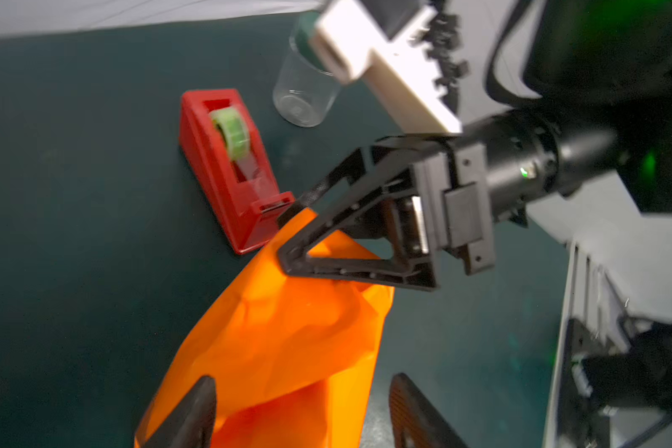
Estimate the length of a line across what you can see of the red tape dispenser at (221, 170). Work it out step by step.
Actual span ≈ 7.8 cm
Endpoints: (198, 182), (264, 149)
Span in the image = √((264 - 198)² + (182 - 149)²) = 74 px
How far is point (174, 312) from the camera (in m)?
0.25
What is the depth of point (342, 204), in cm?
14.3
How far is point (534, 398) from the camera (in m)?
0.36
